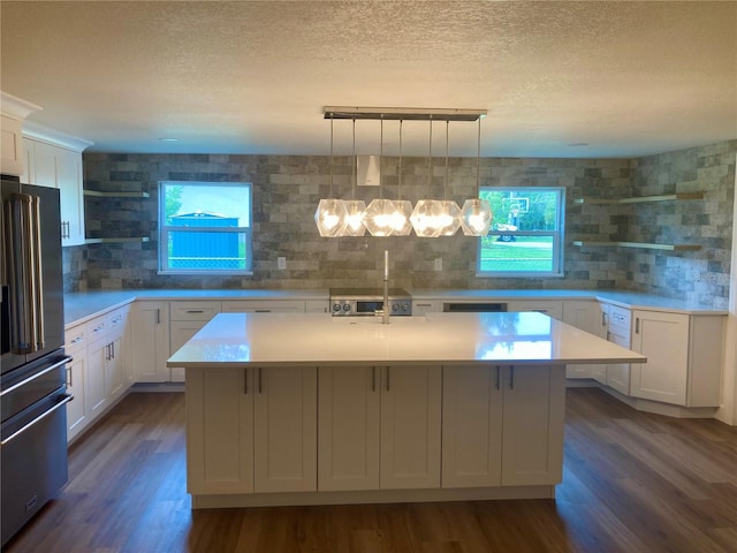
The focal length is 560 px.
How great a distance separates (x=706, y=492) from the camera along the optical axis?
125 inches

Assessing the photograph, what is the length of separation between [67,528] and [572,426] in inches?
132

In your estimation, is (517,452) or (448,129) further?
(448,129)

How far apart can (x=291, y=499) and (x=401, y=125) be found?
2360 millimetres

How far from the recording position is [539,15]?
5.90ft

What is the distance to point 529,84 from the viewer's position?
2635mm

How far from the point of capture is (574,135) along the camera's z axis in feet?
13.4

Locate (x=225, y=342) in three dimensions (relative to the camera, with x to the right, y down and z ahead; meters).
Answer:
(-0.77, 0.36, 2.99)

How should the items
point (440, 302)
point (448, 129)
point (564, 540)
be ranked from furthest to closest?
point (440, 302)
point (448, 129)
point (564, 540)

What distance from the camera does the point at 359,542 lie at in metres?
2.64

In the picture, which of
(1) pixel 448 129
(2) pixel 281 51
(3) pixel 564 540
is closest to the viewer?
(2) pixel 281 51

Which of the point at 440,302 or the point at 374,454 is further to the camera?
the point at 440,302

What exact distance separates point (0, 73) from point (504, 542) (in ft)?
10.3

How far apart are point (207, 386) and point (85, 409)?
1587 mm

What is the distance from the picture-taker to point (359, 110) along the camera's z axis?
3160mm

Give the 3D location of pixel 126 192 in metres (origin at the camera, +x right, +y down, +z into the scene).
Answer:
(-2.29, -0.79, 5.26)

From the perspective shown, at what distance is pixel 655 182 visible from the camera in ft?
17.3

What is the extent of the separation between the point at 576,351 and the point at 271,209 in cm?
353

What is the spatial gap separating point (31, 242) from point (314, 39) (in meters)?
1.73

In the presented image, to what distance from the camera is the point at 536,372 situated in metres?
3.04

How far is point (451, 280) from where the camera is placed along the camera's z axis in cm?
565

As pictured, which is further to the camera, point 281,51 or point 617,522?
point 617,522

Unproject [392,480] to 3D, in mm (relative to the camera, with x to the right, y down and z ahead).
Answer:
(127, 1099, 2996)
